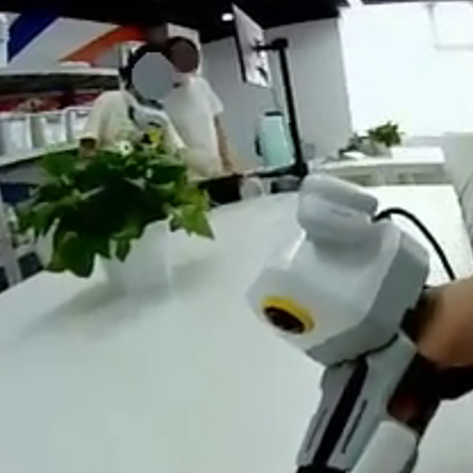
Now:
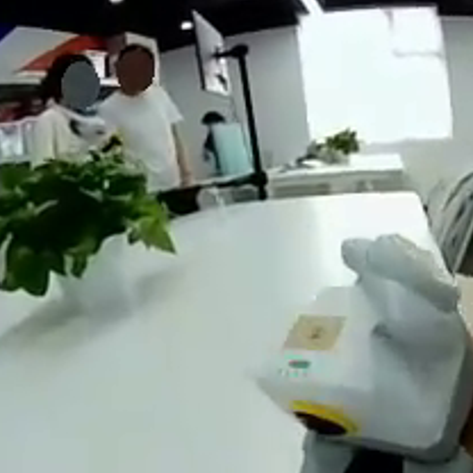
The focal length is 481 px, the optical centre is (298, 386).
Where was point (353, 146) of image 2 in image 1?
[395, 139]
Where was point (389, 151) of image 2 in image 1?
[432, 144]
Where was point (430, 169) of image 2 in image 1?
[470, 163]
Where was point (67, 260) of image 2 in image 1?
[111, 244]
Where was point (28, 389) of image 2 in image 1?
[72, 362]
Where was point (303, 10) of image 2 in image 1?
[344, 2]
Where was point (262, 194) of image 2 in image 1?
[303, 185]
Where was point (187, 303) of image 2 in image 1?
[225, 287]
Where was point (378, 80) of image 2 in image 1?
[420, 74]
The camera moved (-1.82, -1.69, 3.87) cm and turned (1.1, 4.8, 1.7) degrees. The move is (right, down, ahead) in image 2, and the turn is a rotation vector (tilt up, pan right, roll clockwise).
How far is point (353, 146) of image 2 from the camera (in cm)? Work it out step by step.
In image 1: (395, 139)
Lens distortion: too large to triangulate
Depth ≈ 411.5 cm
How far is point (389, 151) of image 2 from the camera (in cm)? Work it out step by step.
In image 1: (432, 144)
Lens distortion: too large to triangulate
Depth ≈ 507.4 cm
